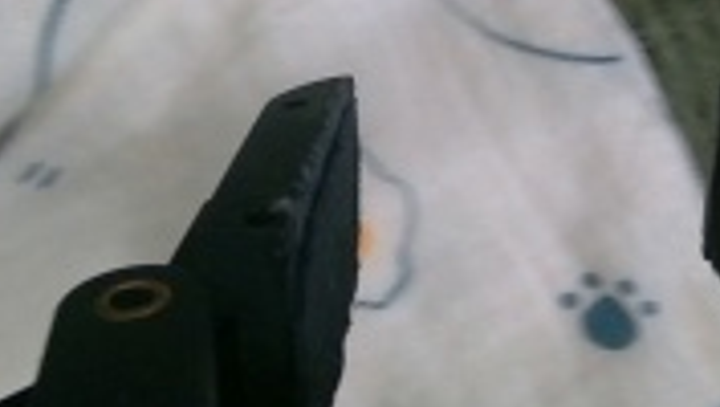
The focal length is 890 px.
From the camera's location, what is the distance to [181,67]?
0.522 feet

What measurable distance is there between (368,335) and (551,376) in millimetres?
36

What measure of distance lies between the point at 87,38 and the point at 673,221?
11.4 centimetres

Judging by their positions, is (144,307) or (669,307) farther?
(669,307)

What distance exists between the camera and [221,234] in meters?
0.08

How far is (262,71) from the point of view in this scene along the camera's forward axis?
16.1 cm

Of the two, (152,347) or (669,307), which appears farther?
(669,307)

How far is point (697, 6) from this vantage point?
193 mm

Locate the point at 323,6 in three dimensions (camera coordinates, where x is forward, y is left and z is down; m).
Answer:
(0.162, 0.007, -0.037)

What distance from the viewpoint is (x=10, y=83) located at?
15.6cm

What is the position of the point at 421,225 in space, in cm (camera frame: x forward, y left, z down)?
(16.7, -1.2, 0.4)

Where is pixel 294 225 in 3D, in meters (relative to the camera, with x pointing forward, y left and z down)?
(0.078, 0.005, 0.002)

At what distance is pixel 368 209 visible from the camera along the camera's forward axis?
0.17 meters

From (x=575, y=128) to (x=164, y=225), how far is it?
0.08 meters

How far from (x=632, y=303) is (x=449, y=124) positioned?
50mm

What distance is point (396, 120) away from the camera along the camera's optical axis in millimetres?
167

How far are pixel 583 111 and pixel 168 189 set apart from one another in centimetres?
7.9

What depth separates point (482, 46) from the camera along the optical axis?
168 millimetres

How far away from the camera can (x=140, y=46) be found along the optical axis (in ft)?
0.52

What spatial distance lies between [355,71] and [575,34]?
44 millimetres

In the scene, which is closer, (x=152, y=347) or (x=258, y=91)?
(x=152, y=347)
